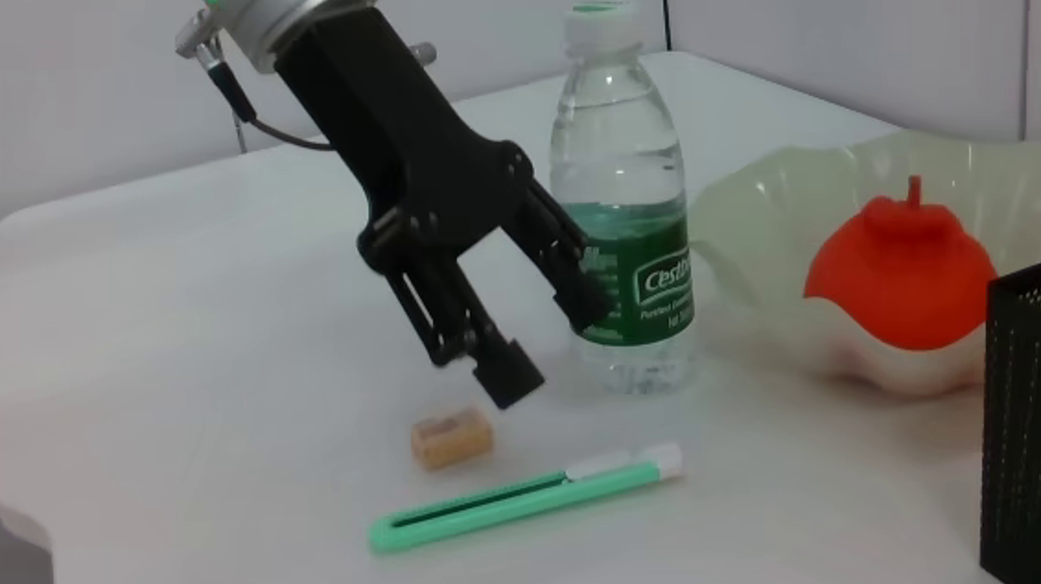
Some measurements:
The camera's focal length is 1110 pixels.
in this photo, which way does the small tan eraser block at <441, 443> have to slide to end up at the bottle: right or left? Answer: right
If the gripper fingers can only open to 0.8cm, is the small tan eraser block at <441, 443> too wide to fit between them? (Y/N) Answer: Y
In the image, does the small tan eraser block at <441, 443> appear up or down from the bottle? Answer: down
